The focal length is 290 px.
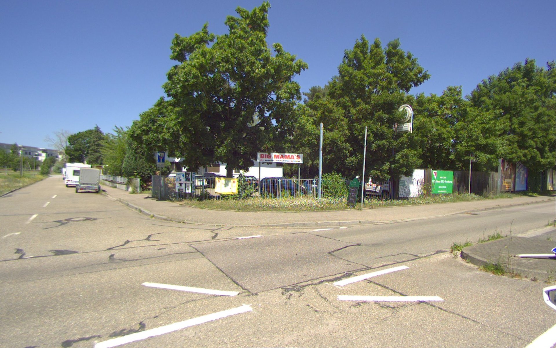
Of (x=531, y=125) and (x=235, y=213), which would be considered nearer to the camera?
(x=235, y=213)

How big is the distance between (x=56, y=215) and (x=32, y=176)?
51.1 m

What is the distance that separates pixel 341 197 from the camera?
14.2m

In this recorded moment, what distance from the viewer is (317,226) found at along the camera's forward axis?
29.9 feet

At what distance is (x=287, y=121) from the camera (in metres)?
15.9

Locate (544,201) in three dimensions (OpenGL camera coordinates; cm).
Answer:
(1789, -167, -1929)

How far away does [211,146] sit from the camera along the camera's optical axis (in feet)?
49.0

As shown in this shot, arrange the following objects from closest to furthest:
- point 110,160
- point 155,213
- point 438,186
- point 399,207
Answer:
point 155,213 < point 399,207 < point 438,186 < point 110,160

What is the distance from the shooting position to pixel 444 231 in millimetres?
8120

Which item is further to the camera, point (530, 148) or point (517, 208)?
point (530, 148)

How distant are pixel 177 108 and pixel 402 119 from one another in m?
12.0

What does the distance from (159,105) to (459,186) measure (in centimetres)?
2092

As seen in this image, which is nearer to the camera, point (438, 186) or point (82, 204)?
point (82, 204)

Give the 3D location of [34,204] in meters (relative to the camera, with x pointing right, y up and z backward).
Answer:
(-12.42, -1.36, -14.41)

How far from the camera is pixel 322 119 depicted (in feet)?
59.6

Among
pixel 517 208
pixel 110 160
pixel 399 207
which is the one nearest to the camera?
pixel 399 207

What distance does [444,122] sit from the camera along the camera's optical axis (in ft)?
73.4

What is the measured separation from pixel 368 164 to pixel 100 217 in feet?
42.7

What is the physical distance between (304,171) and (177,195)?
35.1 meters

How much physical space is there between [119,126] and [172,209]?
25657 mm

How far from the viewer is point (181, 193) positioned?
1583 centimetres

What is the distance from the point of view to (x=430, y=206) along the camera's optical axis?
46.0 ft

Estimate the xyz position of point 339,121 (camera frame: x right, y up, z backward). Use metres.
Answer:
(3.42, 3.03, -16.49)
